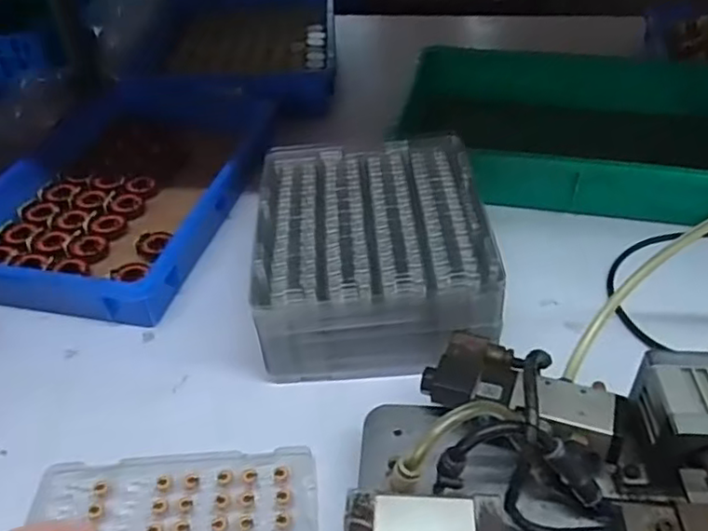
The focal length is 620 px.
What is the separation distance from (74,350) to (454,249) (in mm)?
362

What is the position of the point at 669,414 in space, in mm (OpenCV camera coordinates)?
(193, 91, 373)

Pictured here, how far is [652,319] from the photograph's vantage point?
575 mm

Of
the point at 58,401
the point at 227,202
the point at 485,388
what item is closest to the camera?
the point at 485,388

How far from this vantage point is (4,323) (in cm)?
61.6

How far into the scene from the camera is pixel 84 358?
58.2 cm

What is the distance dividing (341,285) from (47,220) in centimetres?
39.1

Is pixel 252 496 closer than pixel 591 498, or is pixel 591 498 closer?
pixel 591 498

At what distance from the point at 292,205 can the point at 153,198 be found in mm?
248

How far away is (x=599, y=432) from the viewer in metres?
0.388

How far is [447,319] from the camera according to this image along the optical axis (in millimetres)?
515

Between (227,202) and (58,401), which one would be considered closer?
(58,401)

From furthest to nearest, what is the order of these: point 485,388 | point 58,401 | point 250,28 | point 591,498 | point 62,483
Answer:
point 250,28, point 58,401, point 62,483, point 485,388, point 591,498

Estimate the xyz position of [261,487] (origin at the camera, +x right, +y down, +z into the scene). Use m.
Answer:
(-0.068, 0.164, 0.464)

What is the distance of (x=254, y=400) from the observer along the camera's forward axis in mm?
534

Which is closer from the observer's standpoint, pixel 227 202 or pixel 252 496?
pixel 252 496

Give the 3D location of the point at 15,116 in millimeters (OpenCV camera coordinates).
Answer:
(-457, -201, 855)

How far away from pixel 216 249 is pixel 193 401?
0.204m

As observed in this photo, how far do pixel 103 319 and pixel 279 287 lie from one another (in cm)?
20.1

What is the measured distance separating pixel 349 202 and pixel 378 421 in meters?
0.215

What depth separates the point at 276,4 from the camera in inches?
45.67

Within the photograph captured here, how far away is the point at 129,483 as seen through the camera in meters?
0.473

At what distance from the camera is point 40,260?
2.127ft
